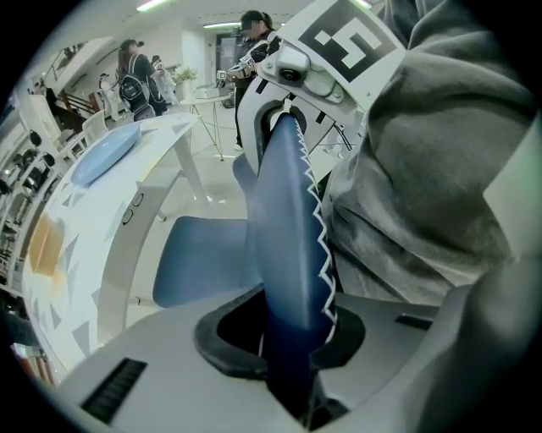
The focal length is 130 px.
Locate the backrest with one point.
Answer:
(287,237)

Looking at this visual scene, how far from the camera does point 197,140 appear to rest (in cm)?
155.1

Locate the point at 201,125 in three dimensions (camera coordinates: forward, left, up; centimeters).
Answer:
(180.2, 128.6, 167.1)

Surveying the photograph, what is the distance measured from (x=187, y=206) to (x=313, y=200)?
49.94 inches

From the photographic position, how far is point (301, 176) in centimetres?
8.7

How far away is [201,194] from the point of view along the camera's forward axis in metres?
0.641

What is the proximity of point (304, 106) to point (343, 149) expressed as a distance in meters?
2.140

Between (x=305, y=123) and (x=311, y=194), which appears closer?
(x=311, y=194)

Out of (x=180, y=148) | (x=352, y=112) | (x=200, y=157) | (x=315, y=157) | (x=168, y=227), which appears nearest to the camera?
(x=352, y=112)

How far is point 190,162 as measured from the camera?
18.32 inches

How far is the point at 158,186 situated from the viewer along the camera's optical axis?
15.74 inches

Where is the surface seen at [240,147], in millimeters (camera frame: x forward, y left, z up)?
(1572, 447, 968)

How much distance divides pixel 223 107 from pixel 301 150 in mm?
3695

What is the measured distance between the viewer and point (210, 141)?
1.569m

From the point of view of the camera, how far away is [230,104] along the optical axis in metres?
2.392

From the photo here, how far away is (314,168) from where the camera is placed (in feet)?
5.076

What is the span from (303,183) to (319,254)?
4.7cm

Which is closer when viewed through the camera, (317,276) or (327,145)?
(317,276)
